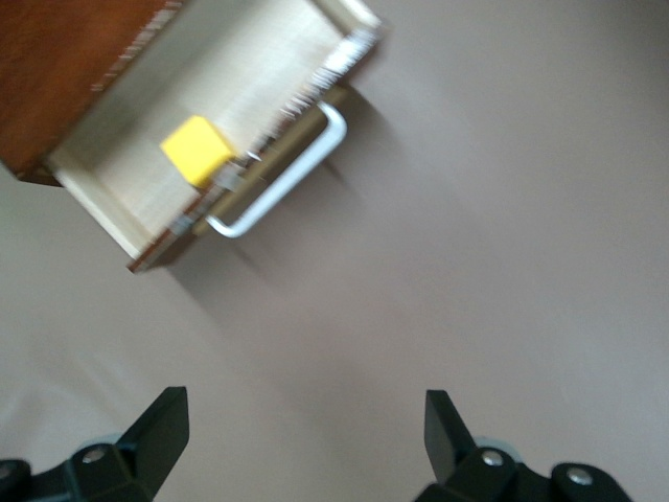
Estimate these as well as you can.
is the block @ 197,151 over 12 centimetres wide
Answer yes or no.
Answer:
No.
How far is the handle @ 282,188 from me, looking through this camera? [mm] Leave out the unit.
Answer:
391
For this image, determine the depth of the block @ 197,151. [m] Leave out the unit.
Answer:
0.387
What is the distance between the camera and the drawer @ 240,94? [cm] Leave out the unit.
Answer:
42.3
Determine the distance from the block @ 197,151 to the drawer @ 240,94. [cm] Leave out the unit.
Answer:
8.4
